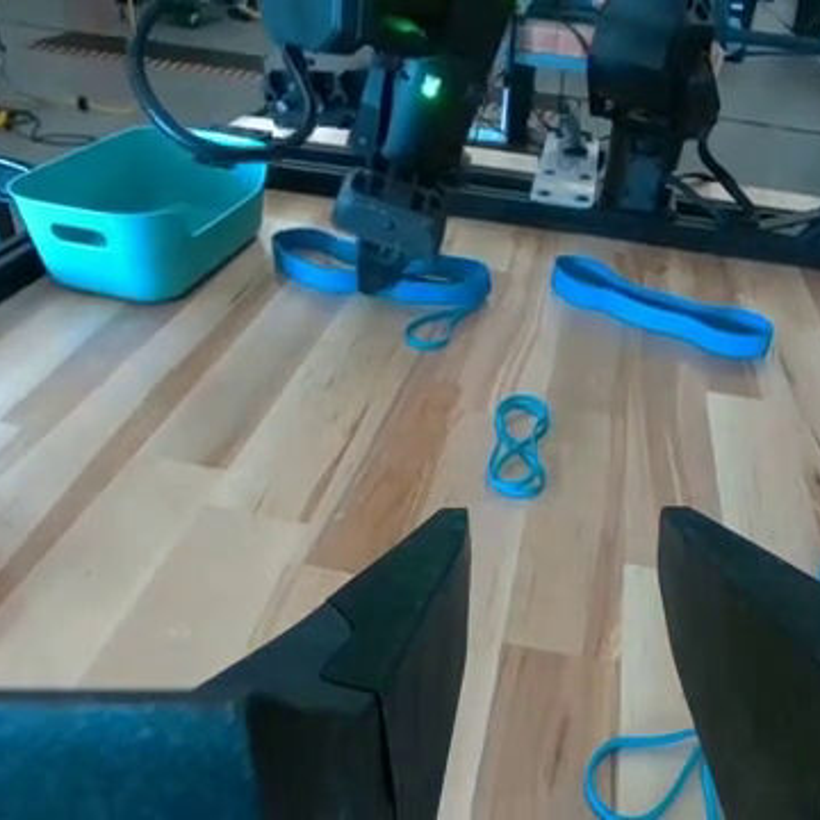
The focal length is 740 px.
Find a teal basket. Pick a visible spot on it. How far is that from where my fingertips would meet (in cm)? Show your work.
Where the fingertips would meet: at (574, 545), depth ≈ 11.0 cm
Teal basket: at (140, 217), depth ≈ 39.4 cm
Ahead = object depth − fingertip depth = 39.4 − 11.0 = 28.4 cm
Right of the fingertips ≈ -20.7 cm
Down from the fingertips ≈ -12.6 cm
Distance = √(ahead² + right² + down²) = √(28.4² + (-20.7)² + (-12.6)²) = 37.3 cm
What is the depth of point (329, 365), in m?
0.403
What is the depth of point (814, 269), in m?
0.572
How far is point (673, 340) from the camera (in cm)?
46.0
